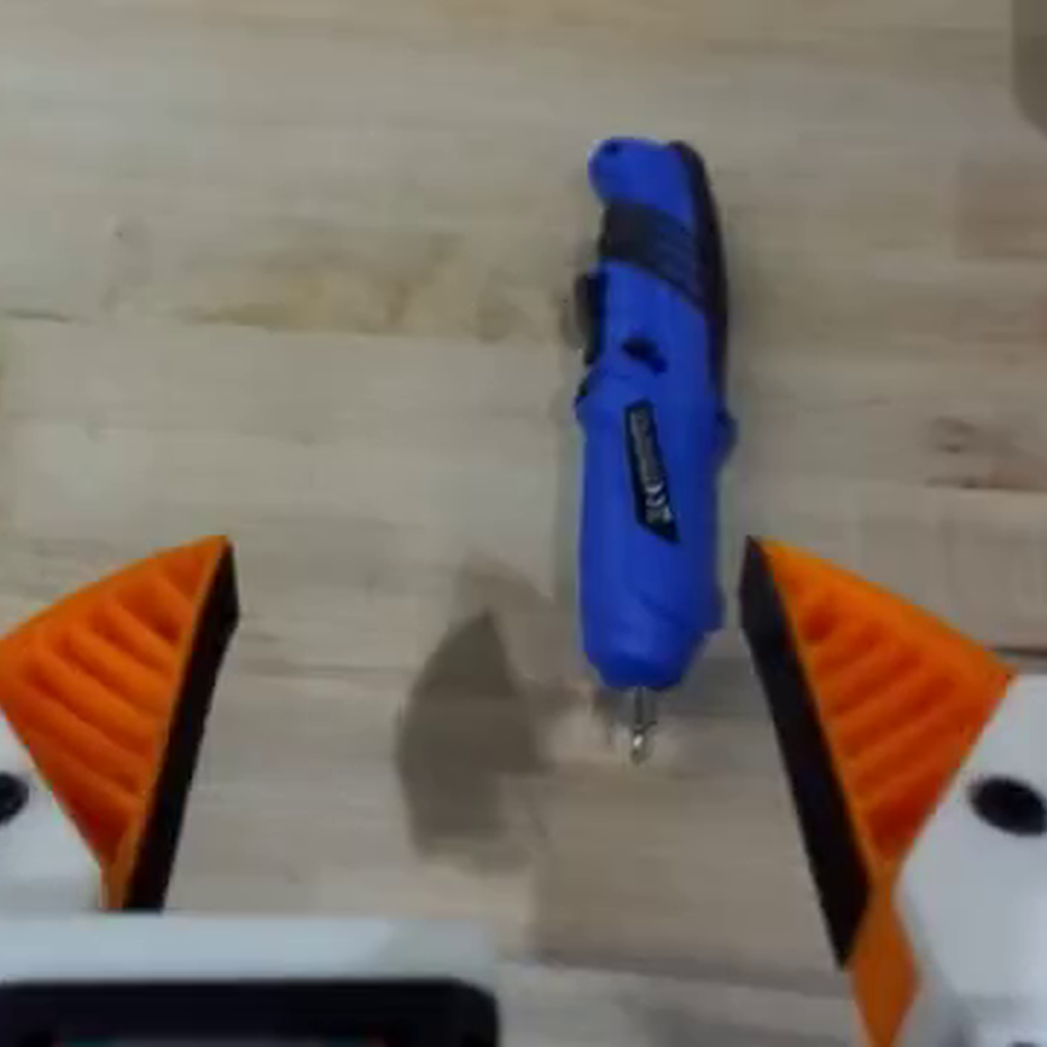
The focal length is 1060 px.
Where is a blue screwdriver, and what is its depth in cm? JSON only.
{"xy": [650, 292], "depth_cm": 38.0}
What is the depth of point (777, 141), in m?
0.431
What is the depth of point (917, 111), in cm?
43.0
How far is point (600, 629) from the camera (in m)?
0.356
